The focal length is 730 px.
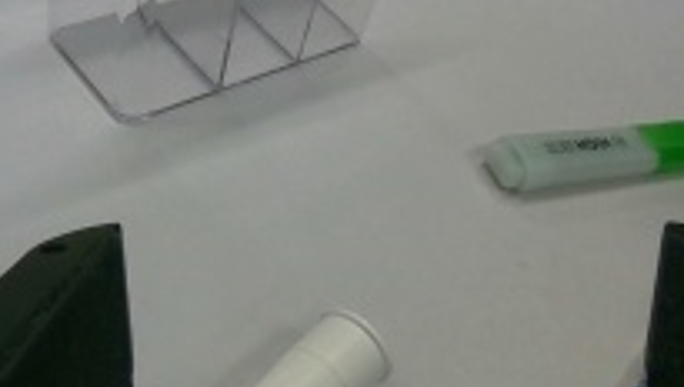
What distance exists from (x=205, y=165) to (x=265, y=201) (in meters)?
0.026

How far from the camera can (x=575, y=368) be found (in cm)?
24.8

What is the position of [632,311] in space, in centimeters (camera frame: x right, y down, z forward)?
(11.0, 4.5, 27.3)

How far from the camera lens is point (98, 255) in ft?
0.283

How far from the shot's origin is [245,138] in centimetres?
27.8

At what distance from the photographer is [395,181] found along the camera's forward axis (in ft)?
0.934

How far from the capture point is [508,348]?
24.6cm

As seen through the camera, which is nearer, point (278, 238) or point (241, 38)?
point (278, 238)

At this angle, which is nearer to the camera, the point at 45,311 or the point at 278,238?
the point at 45,311

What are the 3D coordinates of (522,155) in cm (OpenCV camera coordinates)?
(7.3, -1.5, 29.4)

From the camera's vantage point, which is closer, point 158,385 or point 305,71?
point 158,385

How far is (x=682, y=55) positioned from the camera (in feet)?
1.368

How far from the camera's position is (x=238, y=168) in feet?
0.873

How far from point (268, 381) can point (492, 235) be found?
12.3 cm

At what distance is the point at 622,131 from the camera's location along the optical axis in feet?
1.062

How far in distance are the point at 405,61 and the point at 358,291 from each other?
136mm

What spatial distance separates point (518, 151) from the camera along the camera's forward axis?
0.967ft

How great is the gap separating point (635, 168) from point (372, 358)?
178mm

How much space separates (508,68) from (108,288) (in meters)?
0.303

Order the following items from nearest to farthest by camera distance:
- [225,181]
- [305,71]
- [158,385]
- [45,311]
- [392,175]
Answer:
1. [45,311]
2. [158,385]
3. [225,181]
4. [392,175]
5. [305,71]

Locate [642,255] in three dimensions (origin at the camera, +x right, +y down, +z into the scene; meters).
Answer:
(0.122, 0.025, 0.296)

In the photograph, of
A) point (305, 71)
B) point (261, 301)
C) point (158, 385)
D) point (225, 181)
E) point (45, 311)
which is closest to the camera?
point (45, 311)

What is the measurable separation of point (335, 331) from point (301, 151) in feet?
0.320
